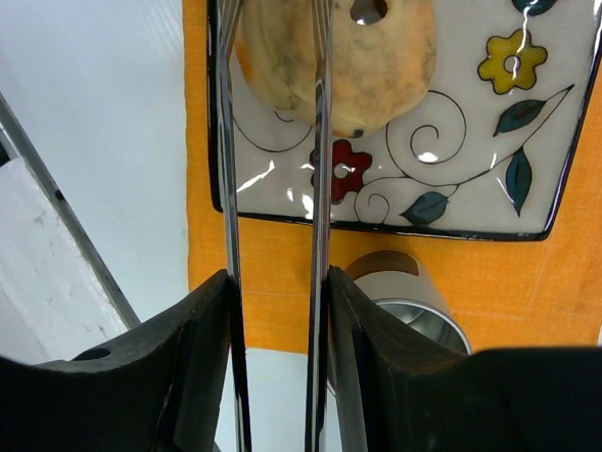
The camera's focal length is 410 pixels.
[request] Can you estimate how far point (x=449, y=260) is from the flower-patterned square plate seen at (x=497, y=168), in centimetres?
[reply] around 6.6 cm
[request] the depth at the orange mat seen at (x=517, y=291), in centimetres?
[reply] around 26.8 cm
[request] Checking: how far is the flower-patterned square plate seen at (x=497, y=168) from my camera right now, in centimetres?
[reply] around 24.0 cm
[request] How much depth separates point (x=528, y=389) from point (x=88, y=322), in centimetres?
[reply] around 30.0 cm
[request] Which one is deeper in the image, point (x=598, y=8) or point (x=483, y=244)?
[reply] point (x=483, y=244)
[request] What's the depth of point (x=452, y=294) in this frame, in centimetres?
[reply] around 27.8 cm
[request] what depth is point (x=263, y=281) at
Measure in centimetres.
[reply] around 29.4 cm
